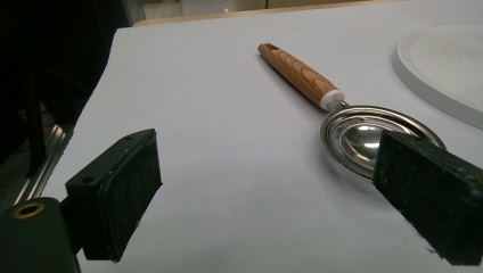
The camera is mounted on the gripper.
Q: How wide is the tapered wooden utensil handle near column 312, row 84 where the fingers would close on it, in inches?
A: 0.8 inches.
